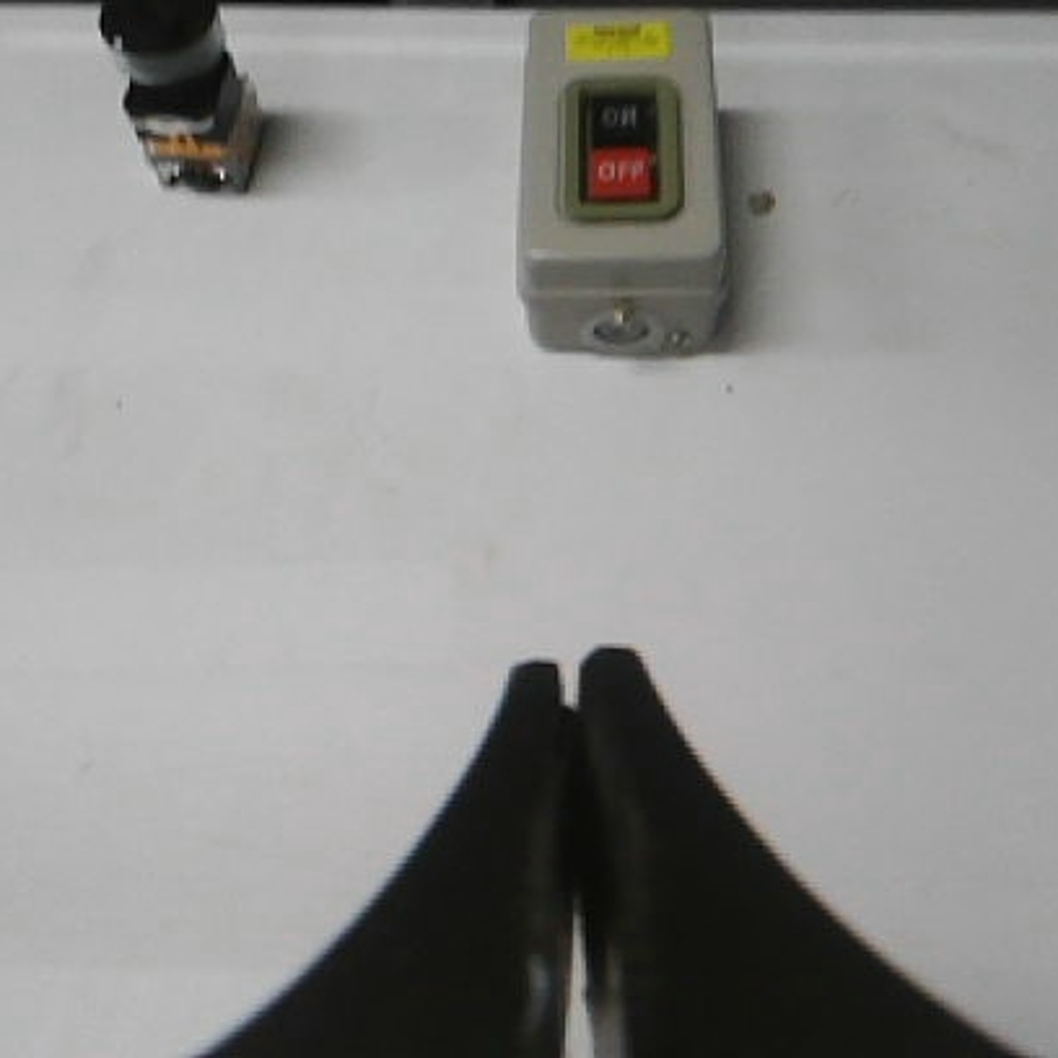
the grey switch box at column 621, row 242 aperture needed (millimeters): 56
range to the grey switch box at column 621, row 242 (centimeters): 35.1
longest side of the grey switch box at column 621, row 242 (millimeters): 105
